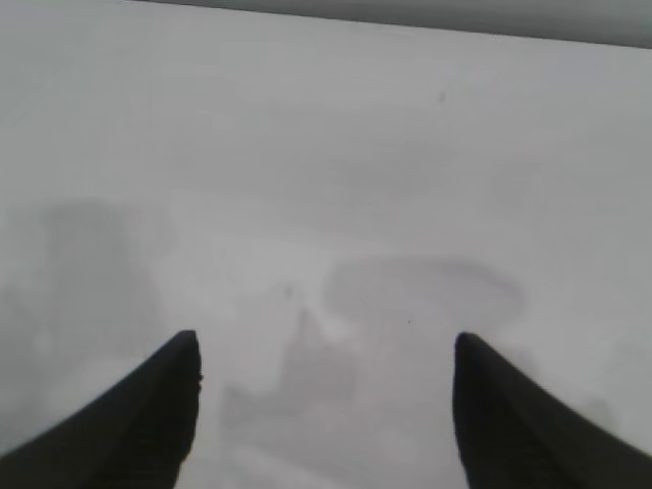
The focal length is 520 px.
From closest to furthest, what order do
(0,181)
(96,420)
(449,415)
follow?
1. (96,420)
2. (449,415)
3. (0,181)

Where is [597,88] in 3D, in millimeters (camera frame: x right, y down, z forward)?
(120, -65, 236)

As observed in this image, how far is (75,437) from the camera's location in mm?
77

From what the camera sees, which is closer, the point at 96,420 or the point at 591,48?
the point at 96,420

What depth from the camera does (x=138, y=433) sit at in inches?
3.35

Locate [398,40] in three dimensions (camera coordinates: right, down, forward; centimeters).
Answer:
(3.4, -9.5, 25.9)

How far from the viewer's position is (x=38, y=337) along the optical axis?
25.8cm

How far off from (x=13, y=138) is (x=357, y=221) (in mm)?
194

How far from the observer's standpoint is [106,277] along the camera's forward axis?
0.258m

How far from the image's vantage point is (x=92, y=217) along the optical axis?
26.7cm

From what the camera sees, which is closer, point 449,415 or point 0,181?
point 449,415

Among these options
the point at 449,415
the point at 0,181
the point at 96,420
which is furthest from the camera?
the point at 0,181

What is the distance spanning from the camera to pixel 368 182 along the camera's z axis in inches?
9.64

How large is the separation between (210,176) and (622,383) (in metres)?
0.202

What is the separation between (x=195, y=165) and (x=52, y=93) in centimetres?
9.7

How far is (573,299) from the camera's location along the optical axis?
0.218m

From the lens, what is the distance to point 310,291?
0.783 feet

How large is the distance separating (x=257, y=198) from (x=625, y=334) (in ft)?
0.556

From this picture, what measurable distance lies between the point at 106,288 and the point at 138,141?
7.7 centimetres

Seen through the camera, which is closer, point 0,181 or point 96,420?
point 96,420

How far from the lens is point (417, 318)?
228 mm

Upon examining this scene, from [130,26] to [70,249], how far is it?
126 millimetres

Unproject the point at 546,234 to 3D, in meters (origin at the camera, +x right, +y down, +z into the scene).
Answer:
(0.093, 0.001, 0.226)
